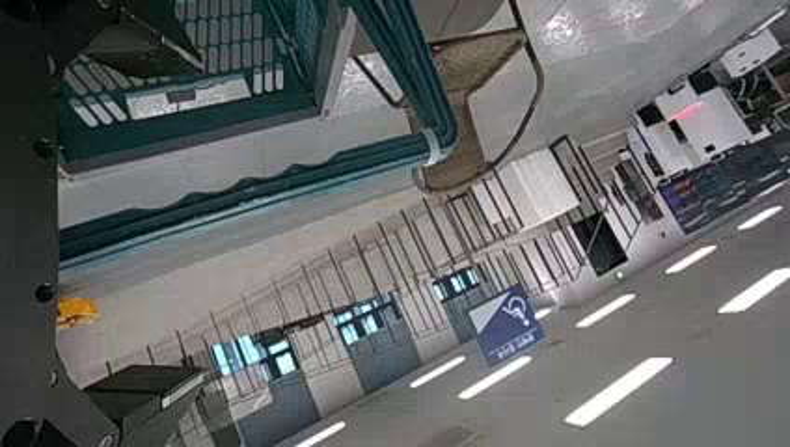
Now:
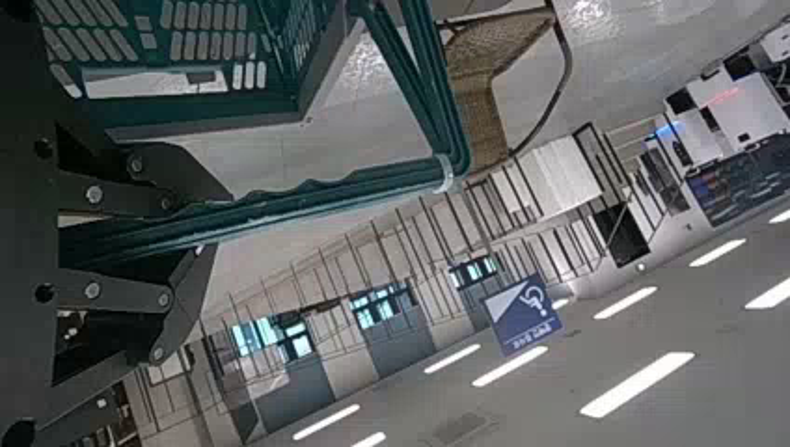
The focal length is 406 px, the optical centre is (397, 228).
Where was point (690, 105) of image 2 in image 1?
[659, 118]
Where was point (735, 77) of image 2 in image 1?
[698, 91]
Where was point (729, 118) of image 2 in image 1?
[695, 130]
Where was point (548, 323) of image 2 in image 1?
[531, 332]
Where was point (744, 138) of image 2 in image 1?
[710, 149]
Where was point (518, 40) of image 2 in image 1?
[493, 58]
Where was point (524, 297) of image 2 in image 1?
[507, 307]
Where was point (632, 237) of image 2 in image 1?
[610, 246]
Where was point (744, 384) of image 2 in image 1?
[719, 386]
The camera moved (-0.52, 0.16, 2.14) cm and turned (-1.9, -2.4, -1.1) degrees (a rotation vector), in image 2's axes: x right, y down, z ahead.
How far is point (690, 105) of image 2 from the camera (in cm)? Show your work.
Match in image 1: (659, 118)
Lens distortion: small
With the camera's turn undone = (659, 118) rotated by (1.9, 2.4, 1.1) degrees = (689, 105)
Parallax in x = 689 − 690 = -1 px, too small to triangulate
Estimated depth ≈ 522.3 cm
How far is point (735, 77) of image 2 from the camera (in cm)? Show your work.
Match in image 1: (698, 91)
Lens distortion: small
With the camera's turn undone = (698, 91) rotated by (1.9, 2.4, 1.1) degrees = (732, 77)
Parallax in x = 732 − 735 = -3 px, too small to triangulate
Estimated depth ≈ 495.8 cm
